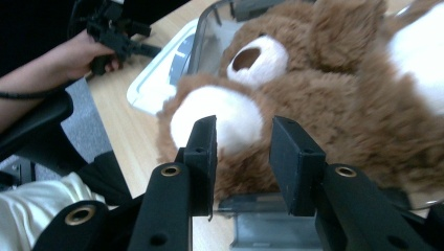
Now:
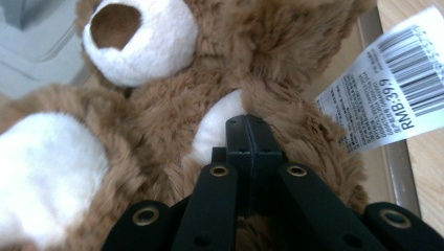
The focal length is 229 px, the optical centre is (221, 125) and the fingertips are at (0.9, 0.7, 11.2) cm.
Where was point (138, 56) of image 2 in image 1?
[258, 69]
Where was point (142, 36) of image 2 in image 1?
[261, 58]
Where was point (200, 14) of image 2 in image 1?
[289, 48]
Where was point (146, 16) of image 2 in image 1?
[262, 49]
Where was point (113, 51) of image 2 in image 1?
[245, 69]
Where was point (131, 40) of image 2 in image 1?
[257, 60]
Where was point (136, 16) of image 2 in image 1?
[260, 49]
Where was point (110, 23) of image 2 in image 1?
[244, 57]
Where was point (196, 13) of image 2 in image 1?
[287, 47]
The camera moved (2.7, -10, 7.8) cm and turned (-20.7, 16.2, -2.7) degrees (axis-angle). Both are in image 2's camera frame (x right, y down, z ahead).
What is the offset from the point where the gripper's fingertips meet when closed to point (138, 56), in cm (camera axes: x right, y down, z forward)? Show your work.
In image 1: (258, 69)
Lens distortion: small
Without the rotation = (258, 69) rotated by (20.7, -16.2, 2.7) degrees = (198, -31)
Shift in y = -31 - 56 = -87 px
Pixels from centre = -31 - 125 = -156 px
Depth = (focal length * move down - pixels from centre * move ahead) / shift = (229 * (-10) - (-156) * 7.8) / (-87) = (-2290 - (-1216.8)) / (-87) = -1073.2 / (-87) = 12.3 cm
Right of the camera = (x - centre x) * depth / focal length = (138 - 221) * 12.3 / 229 = -4.5 cm
Down from the camera = (y - centre y) * depth / focal length = (56 - 125) * 12.3 / 229 = -3.7 cm
Offset = (right, down, depth) - fingertips = (-4.5, -3.7, 12.3) - (0.9, 0.7, 11.2) = (-5.4, -4.4, 1.1) cm
Between the fingers? no
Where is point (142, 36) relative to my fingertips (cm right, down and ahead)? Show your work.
In image 1: (261, 58)
Lens distortion: small
Without the rotation = (261, 58) rotated by (20.7, -16.2, 2.7) degrees = (202, -45)
Shift in y = -45 - 36 = -81 px
Pixels from centre = -45 - 125 = -170 px
Depth = (focal length * move down - pixels from centre * move ahead) / shift = (229 * (-10) - (-170) * 7.8) / (-81) = (-2290 - (-1326)) / (-81) = -964 / (-81) = 11.9 cm
Right of the camera = (x - centre x) * depth / focal length = (142 - 221) * 11.9 / 229 = -4.1 cm
Down from the camera = (y - centre y) * depth / focal length = (36 - 125) * 11.9 / 229 = -4.6 cm
Offset = (right, down, depth) - fingertips = (-4.1, -4.6, 11.9) - (0.9, 0.7, 11.2) = (-5.0, -5.3, 0.7) cm
Between the fingers? no
